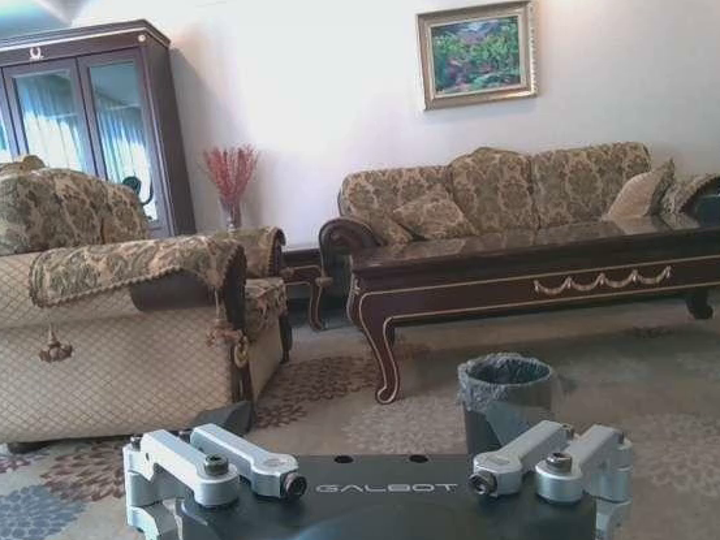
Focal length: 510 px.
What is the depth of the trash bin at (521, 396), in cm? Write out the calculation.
Real size ~ 21.3 cm
Edge pixels: (464, 407), (555, 391)
Size in the image = sqrt((555 - 464)**2 + (407 - 391)**2) = 92 px
Distance from the camera = focal length * real size / size in the image = 510 * 21.3 / 92 = 118.1 cm
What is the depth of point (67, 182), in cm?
189.6
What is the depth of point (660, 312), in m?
2.597
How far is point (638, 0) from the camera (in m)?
3.455
